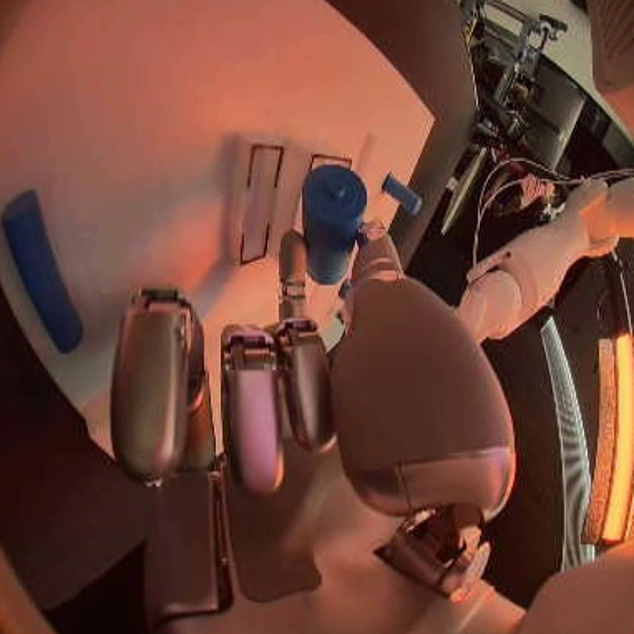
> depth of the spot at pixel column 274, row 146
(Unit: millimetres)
93
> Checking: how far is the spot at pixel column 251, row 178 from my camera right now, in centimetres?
9.6
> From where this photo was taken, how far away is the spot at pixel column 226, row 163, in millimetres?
93
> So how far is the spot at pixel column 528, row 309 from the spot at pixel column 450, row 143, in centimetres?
30.3
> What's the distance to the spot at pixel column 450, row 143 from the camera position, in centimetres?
35.1
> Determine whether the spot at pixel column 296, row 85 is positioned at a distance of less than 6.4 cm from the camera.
nope
